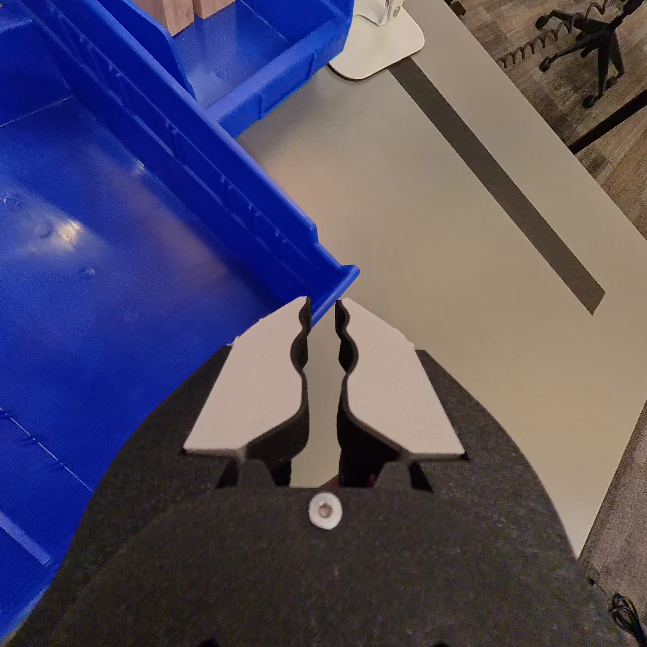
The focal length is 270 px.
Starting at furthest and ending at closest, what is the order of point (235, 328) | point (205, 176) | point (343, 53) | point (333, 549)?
point (343, 53) → point (235, 328) → point (205, 176) → point (333, 549)

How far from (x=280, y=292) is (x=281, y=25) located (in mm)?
295

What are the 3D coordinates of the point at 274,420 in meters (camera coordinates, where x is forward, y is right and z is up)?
(0.069, -0.012, -0.025)

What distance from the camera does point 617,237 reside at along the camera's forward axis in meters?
0.387

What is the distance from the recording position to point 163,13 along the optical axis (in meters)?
0.241

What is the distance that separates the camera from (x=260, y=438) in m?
0.065

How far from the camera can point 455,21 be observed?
1.291ft

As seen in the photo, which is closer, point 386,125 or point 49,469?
point 49,469

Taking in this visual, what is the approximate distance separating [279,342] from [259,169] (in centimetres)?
10.9

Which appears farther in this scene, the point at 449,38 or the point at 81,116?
the point at 449,38

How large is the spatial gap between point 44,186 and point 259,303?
182 mm

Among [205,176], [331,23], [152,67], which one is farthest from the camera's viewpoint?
[331,23]

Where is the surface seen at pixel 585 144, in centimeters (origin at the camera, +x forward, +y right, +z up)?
(138.3, 133.4, 91.2)

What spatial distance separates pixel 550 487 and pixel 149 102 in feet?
1.508

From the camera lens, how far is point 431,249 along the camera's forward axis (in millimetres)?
296

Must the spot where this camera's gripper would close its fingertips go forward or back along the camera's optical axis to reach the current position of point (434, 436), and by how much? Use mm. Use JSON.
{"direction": "back", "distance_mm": 77}

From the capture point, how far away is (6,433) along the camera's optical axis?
0.538ft

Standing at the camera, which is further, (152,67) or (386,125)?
(386,125)

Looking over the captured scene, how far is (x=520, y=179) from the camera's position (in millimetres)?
359

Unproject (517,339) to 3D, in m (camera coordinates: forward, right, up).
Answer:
(0.301, 0.216, -0.017)

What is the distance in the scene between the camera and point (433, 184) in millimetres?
317

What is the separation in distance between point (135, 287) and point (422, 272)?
26.2 cm

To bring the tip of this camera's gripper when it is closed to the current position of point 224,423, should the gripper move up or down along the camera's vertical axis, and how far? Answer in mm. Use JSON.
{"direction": "down", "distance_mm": 35}

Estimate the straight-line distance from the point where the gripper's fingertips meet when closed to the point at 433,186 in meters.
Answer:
0.262

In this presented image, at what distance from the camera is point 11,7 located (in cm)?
18.0

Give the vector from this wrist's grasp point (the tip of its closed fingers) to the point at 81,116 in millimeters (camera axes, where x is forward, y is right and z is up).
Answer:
(81, -200, 160)

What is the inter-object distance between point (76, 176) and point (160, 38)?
125 millimetres
